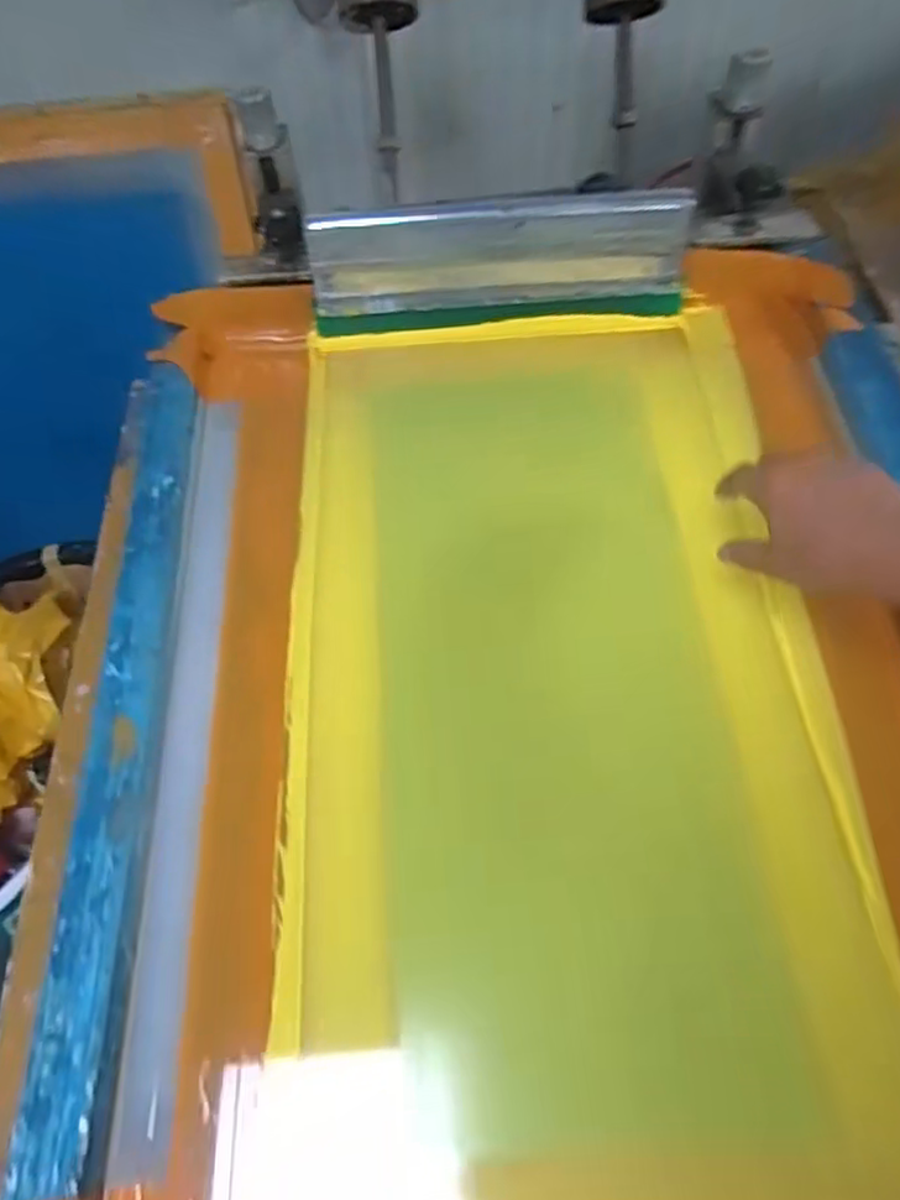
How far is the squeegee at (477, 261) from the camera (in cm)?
69.1
